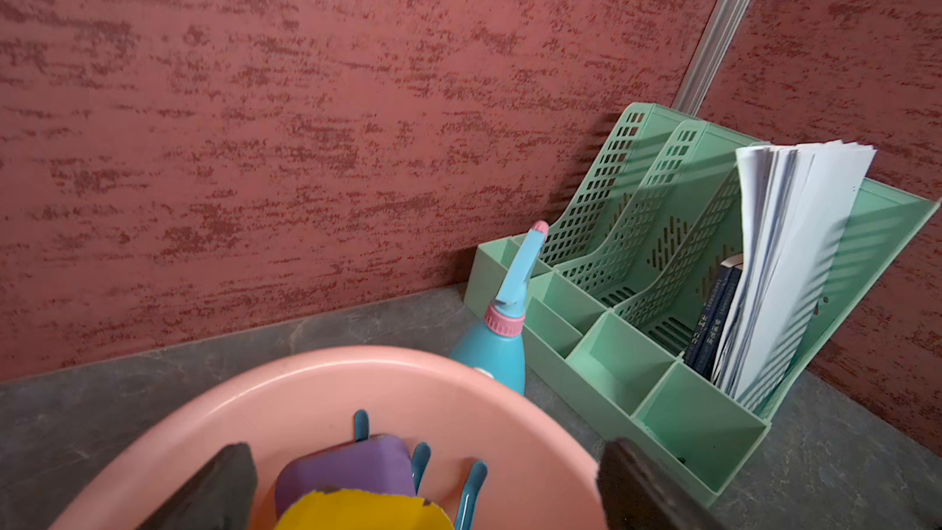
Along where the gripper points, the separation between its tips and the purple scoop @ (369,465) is 2.8 in.
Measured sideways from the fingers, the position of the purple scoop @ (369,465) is 1.2 in left.
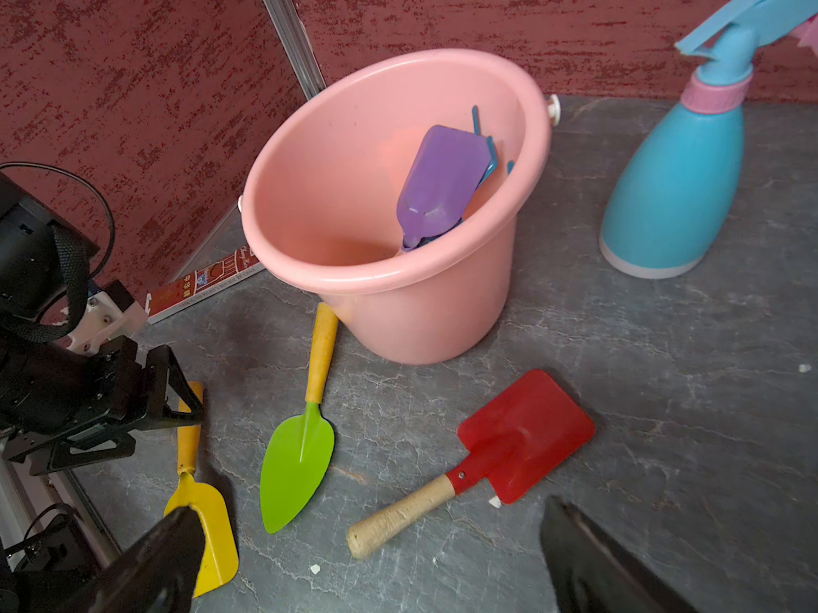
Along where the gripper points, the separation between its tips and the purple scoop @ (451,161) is 10.4 in.
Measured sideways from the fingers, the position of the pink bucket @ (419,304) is 1.3 in right.
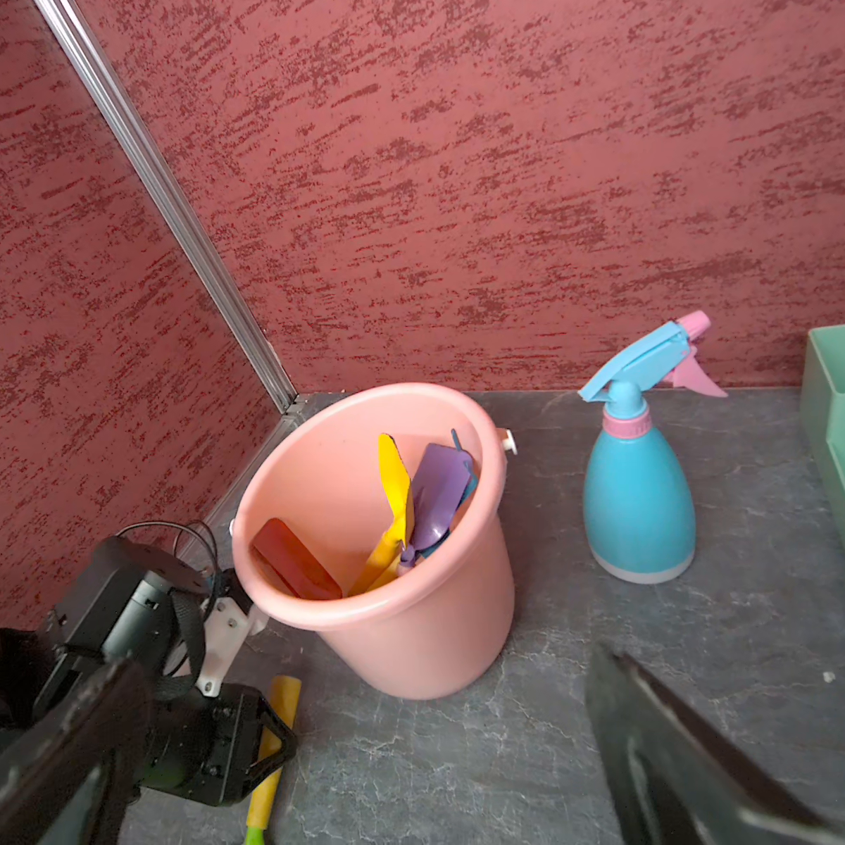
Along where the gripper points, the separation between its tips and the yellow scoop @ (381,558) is 10.6 in.
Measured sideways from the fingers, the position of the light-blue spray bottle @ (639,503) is 8.2 in right.
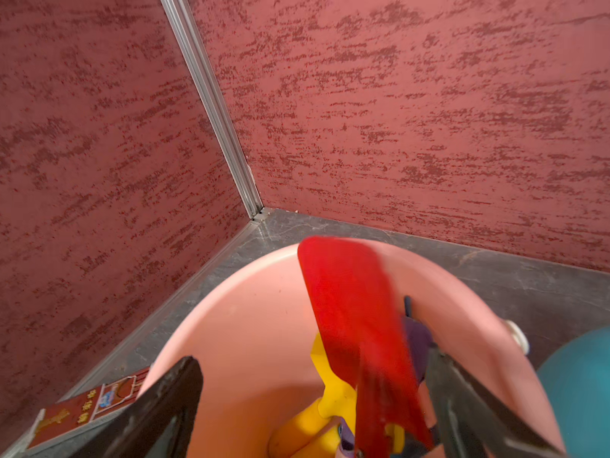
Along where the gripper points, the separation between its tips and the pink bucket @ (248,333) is 3.9 in.
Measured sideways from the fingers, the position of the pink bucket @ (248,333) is 2.2 in left.
